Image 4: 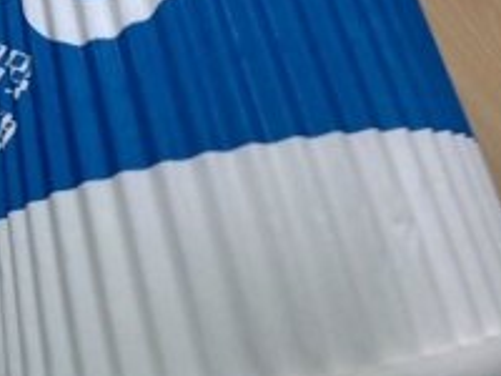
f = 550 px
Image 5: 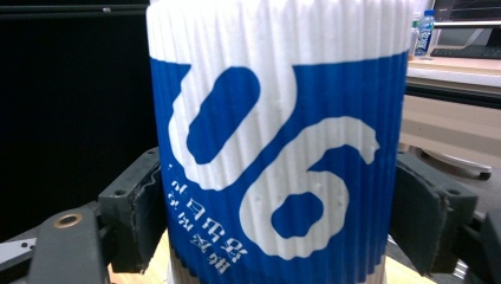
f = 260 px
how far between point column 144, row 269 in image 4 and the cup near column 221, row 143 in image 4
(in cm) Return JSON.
{"value_cm": 1.4}
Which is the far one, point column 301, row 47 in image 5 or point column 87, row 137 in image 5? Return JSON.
{"value": "point column 87, row 137 in image 5"}
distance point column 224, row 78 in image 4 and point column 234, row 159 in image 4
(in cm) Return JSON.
{"value_cm": 0.8}
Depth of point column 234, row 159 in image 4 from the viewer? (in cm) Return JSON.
{"value_cm": 5.2}
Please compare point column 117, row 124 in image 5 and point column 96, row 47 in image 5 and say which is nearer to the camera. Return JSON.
{"value": "point column 96, row 47 in image 5"}
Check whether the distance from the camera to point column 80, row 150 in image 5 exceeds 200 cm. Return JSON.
{"value": false}
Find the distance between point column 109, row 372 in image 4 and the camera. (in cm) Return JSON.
{"value_cm": 4.9}
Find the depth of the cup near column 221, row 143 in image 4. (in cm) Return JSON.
{"value_cm": 5.2}
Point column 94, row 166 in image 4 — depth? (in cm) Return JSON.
{"value_cm": 5.2}
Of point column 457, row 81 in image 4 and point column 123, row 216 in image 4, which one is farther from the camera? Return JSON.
{"value": "point column 457, row 81 in image 4"}
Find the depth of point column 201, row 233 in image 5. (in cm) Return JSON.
{"value_cm": 6.2}
